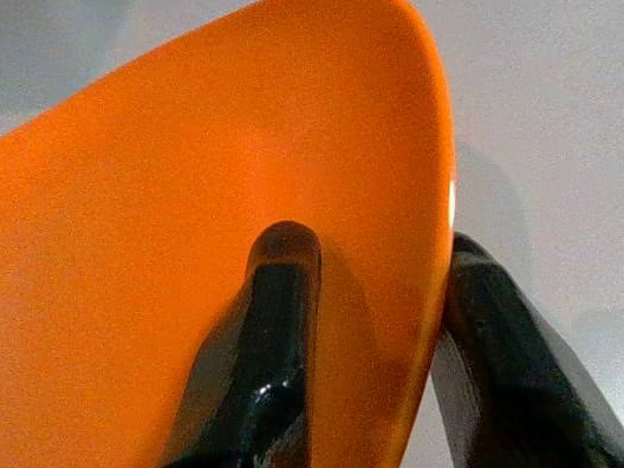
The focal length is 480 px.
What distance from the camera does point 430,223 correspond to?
82mm

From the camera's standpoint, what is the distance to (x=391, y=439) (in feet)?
0.237

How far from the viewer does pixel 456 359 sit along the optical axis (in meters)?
0.070

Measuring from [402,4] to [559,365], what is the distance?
0.281ft

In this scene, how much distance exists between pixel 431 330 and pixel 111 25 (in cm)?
35.1

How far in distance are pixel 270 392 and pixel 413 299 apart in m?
0.030

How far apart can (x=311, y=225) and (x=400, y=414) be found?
0.189 feet

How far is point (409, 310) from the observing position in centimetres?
7.9

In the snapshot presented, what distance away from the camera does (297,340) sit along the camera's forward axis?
0.065m

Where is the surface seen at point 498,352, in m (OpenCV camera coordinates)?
(0.025, 0.016, 0.064)

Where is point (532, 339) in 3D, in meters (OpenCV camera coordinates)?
(0.030, 0.014, 0.064)

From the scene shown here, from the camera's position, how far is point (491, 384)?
0.062m

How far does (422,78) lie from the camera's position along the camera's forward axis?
0.318ft

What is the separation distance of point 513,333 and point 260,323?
0.115ft

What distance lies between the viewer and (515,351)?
63mm

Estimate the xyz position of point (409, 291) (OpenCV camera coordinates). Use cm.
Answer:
(1.7, 1.0, 8.1)

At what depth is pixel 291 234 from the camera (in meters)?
0.087
